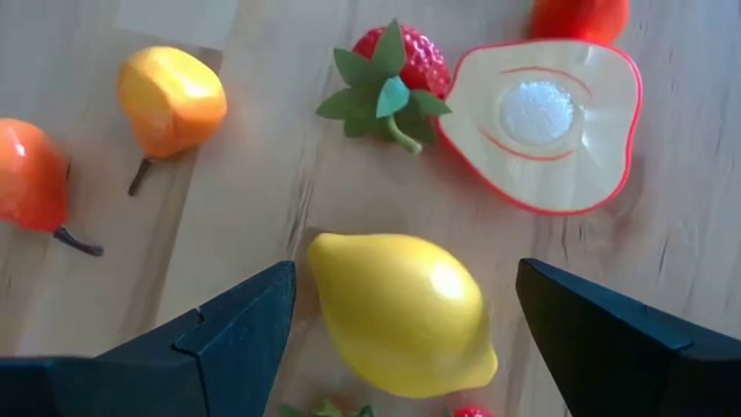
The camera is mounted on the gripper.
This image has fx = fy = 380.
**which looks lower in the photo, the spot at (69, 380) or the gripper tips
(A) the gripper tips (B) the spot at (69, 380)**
B

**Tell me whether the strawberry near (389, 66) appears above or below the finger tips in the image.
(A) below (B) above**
B

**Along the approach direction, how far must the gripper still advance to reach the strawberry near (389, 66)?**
0.8 in

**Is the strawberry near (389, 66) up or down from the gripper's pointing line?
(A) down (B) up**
B

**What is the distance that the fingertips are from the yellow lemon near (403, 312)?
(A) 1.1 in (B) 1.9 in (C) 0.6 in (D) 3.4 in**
C

